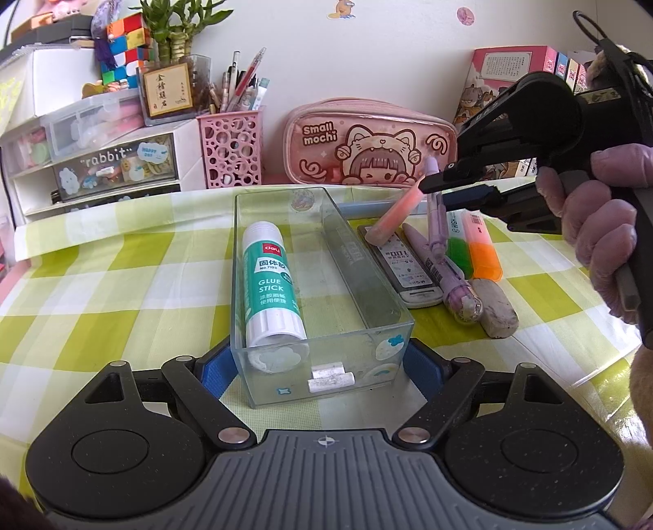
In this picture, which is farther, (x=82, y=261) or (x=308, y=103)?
(x=308, y=103)

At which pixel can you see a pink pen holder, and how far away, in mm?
[232, 146], 329 mm

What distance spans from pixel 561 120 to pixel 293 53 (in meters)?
0.34

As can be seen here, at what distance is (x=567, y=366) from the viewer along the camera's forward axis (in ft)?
0.47

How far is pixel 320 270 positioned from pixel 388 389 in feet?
0.35

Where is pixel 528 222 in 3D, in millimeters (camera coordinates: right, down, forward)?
(150, -39, 188)

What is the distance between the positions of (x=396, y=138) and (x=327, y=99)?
0.344 ft

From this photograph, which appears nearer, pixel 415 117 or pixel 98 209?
pixel 98 209

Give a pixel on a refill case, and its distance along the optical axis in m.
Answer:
(402, 265), 0.220 m

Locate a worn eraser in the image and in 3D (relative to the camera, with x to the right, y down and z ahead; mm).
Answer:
[496, 310], at (109, 22, 173)

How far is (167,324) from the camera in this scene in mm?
173

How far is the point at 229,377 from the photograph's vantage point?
119 millimetres

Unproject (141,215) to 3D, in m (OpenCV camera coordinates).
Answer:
(-0.167, -0.054, 0.236)

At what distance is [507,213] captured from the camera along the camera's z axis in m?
0.20

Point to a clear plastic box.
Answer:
[367, 285]

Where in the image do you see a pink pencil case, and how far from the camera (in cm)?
(367, 142), 32.1 cm

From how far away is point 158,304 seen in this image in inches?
7.33

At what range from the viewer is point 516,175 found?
28.7 centimetres

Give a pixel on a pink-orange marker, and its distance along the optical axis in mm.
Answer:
(398, 214), 247 mm

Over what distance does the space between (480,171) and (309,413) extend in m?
0.18

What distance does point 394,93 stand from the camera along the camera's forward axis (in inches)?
14.63

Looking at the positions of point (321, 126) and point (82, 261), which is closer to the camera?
point (82, 261)

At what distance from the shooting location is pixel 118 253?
0.779 feet
